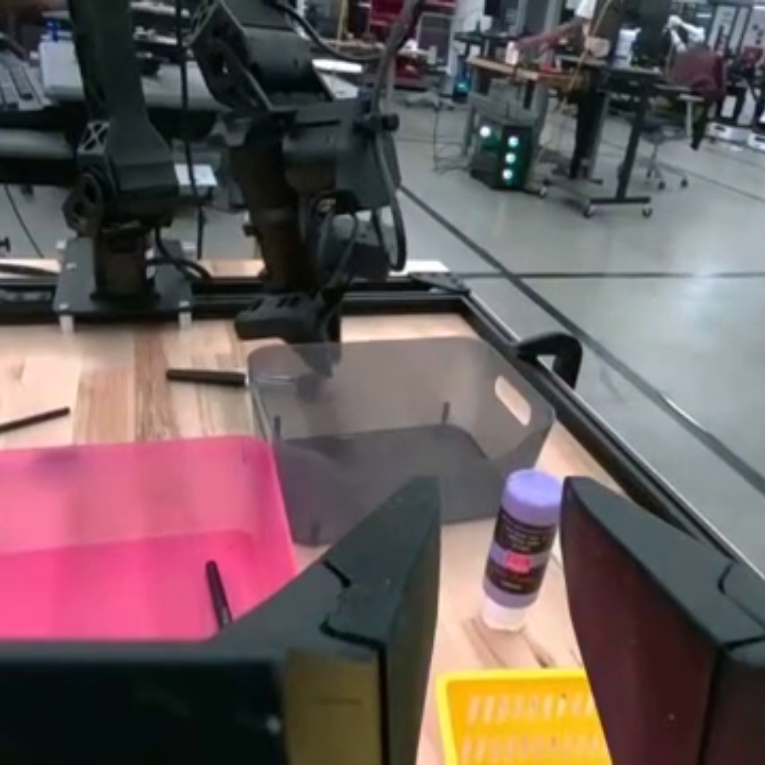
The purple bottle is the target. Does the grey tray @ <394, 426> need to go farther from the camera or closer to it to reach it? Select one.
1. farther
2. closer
2
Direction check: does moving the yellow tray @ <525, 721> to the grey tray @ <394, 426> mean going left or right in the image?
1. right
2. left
2
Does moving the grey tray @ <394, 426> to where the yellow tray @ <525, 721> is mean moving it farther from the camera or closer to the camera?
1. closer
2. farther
1
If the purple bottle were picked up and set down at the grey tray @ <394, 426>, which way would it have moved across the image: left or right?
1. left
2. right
1
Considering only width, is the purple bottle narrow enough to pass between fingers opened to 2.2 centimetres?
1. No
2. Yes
1
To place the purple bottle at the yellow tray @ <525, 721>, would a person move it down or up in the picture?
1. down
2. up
1
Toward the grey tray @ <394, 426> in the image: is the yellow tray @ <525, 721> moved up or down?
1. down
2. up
2
